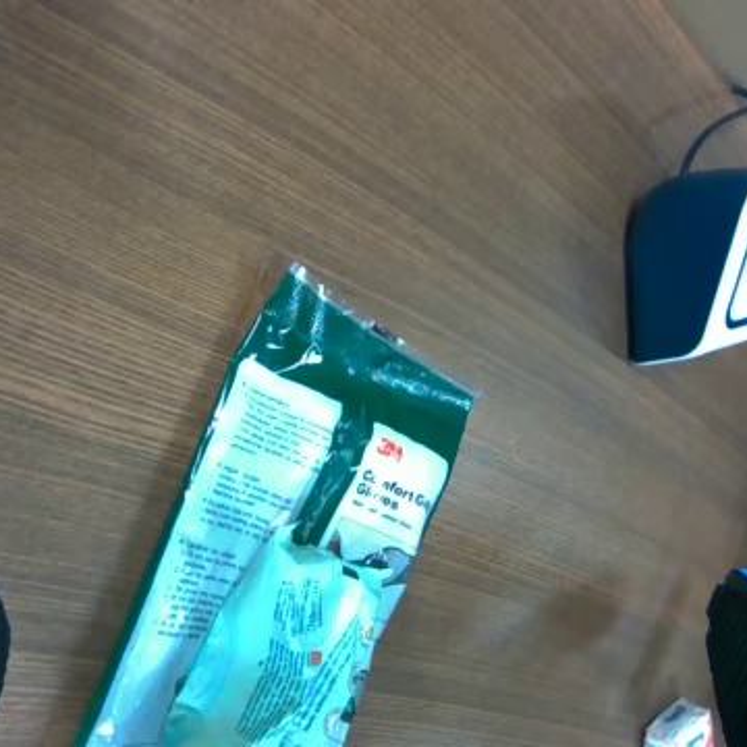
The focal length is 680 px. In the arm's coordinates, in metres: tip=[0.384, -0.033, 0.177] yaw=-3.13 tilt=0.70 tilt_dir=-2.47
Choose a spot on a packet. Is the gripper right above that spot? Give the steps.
Packet: pixel (326, 453)
Where the gripper would land: (76, 441)
Offset right in the image ≈ 0.102 m
Offset up in the image ≈ -0.011 m
Image right, in the arm's axes = (cos(yaw), sin(yaw)) = (cos(-3.13), sin(-3.13)) = (-1.000, -0.012)
Image up, in the arm's axes = (-sin(yaw), cos(yaw)) = (0.012, -1.000)
Move = offset right × image right + offset up × image up = 0.102 × (-1.000, -0.012) + (-0.011) × (0.012, -1.000) = (-0.102, 0.010) m
Target = tip + move = (0.384, -0.033) + (-0.102, 0.010) = (0.282, -0.023) m
Length of the move = √((-0.102)² + 0.010²) = 0.102 m
Lined up (within 0.02 m)? 0.102 ≥ 0.02, so no
